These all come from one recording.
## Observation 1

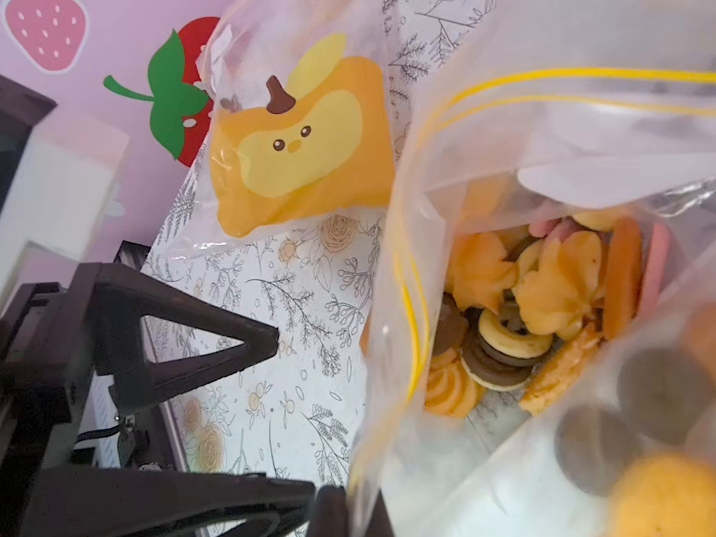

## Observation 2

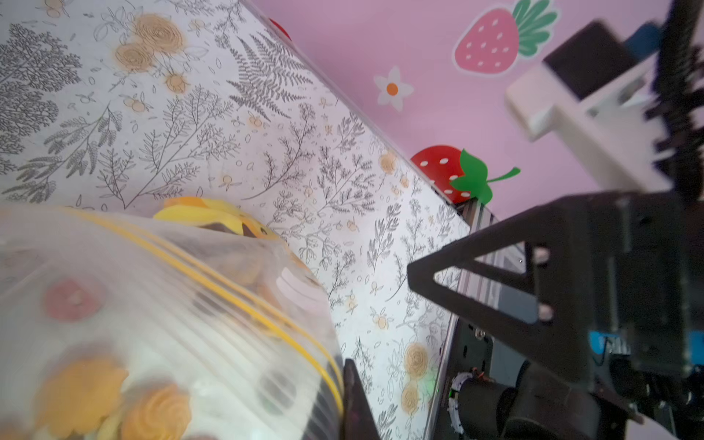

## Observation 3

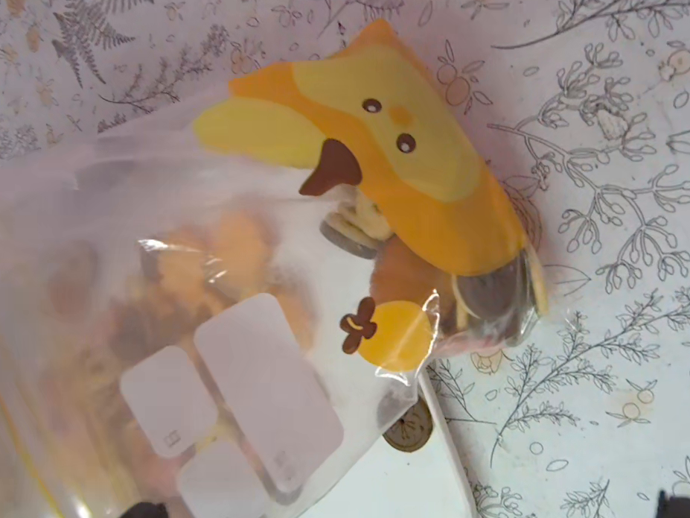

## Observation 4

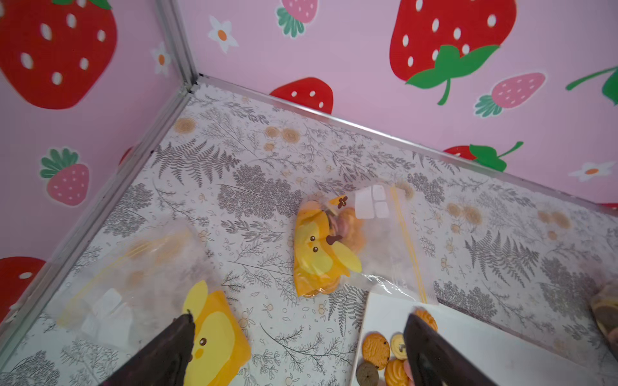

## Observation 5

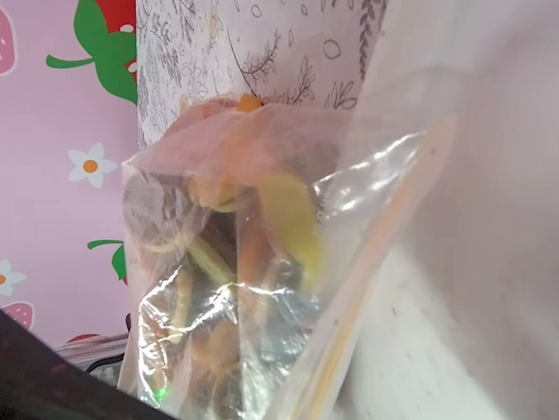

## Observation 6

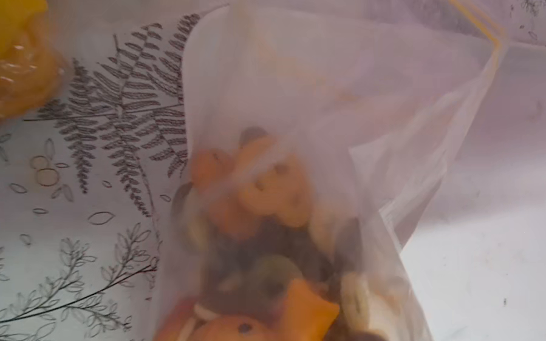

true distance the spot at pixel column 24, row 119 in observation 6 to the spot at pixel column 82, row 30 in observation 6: 4.7 centimeters
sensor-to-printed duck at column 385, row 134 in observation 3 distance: 18.9 centimeters
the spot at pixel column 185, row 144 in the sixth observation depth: 22.5 centimeters
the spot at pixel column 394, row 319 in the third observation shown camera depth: 17.5 centimeters
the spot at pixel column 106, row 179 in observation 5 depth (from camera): 62.5 centimeters
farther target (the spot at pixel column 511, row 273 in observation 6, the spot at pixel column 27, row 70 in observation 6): the spot at pixel column 511, row 273 in observation 6
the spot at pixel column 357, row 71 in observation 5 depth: 13.6 centimeters
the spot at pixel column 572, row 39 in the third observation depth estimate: 20.3 centimeters
